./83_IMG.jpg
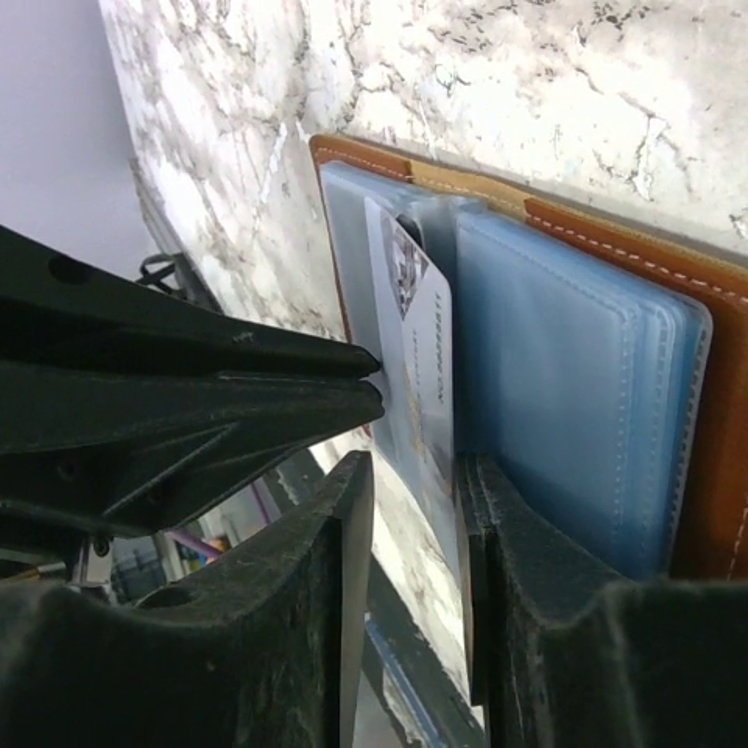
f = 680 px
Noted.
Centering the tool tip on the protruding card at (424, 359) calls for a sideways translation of 0.002m to the right.
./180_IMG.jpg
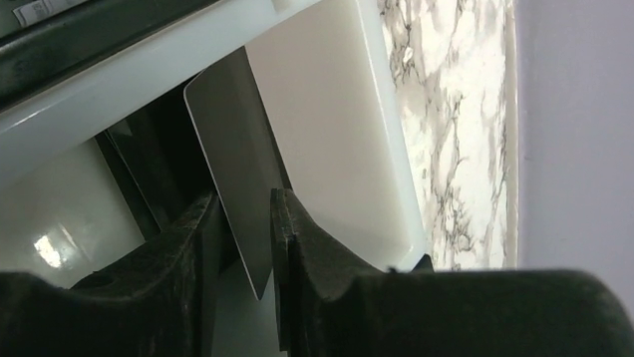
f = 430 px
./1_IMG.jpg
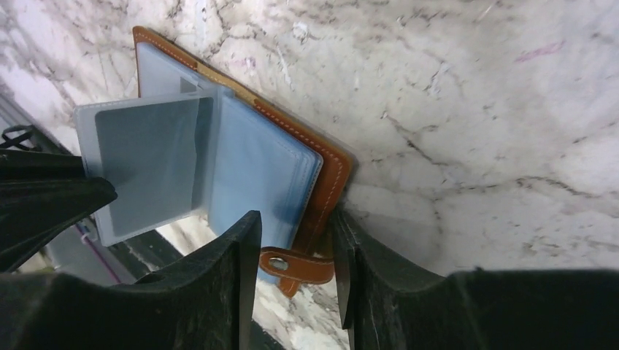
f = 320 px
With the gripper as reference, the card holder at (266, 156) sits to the left.
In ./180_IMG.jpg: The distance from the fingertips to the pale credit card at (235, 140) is 0.030m.
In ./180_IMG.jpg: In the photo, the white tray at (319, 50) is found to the right of the gripper.
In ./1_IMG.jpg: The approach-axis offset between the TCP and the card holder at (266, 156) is 0.023m.
